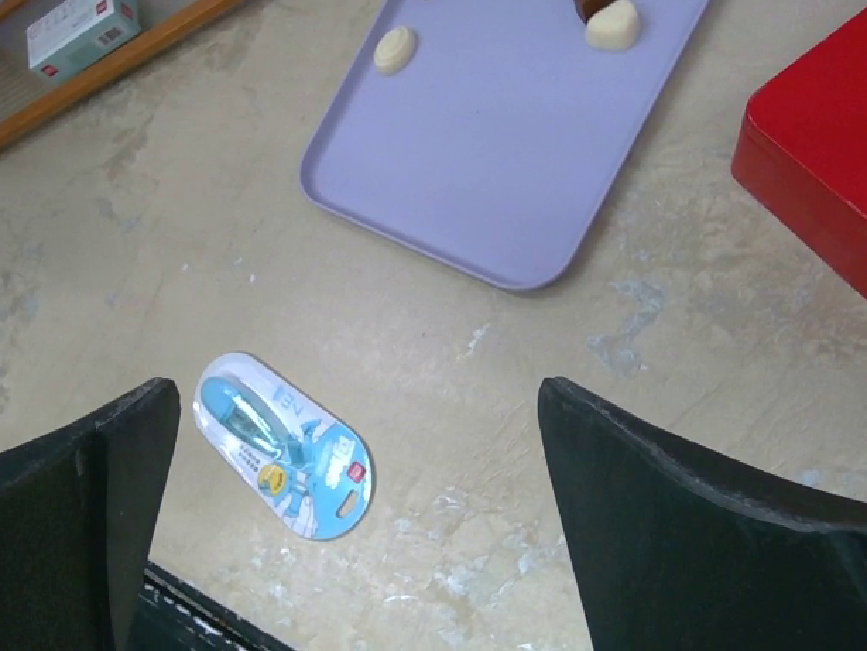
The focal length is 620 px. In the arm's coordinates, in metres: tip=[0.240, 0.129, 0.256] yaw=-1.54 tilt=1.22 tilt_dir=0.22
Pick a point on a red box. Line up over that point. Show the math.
Red box: pixel (840, 163)
Spot straight below the gripper: (547, 453)
Offset right in the picture: about 0.152 m
Offset up in the picture: about 0.118 m
Picture right, in the arm's axes = (cos(yaw), sin(yaw)) = (cos(-1.54), sin(-1.54)) = (0.031, -1.000)
Picture up, in the arm's axes = (-sin(yaw), cos(yaw)) = (1.000, 0.031)
Move = offset right * picture right + offset up * picture up = 0.152 * (0.031, -1.000) + 0.118 * (1.000, 0.031) = (0.123, -0.148) m
Target = tip + move = (0.240, 0.129) + (0.123, -0.148) = (0.363, -0.019) m
Distance to move = sqrt(0.123^2 + (-0.148)^2) = 0.192 m
Lined up before moving (within 0.02 m)? 0.192 >= 0.02, so no
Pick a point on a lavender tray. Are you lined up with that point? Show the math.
Lavender tray: pixel (466, 151)
Spot straight below the gripper: (547, 453)
Offset right in the picture: about -0.037 m
Offset up in the picture: about 0.205 m
Picture right, in the arm's axes = (cos(yaw), sin(yaw)) = (cos(-1.54), sin(-1.54)) = (0.031, -1.000)
Picture up, in the arm's axes = (-sin(yaw), cos(yaw)) = (1.000, 0.031)
Move = offset right * picture right + offset up * picture up = -0.037 * (0.031, -1.000) + 0.205 * (1.000, 0.031) = (0.204, 0.043) m
Target = tip + move = (0.240, 0.129) + (0.204, 0.043) = (0.444, 0.172) m
Distance to move = sqrt(0.204^2 + 0.043^2) = 0.208 m
Lined up (within 0.02 m)? 0.208 >= 0.02, so no
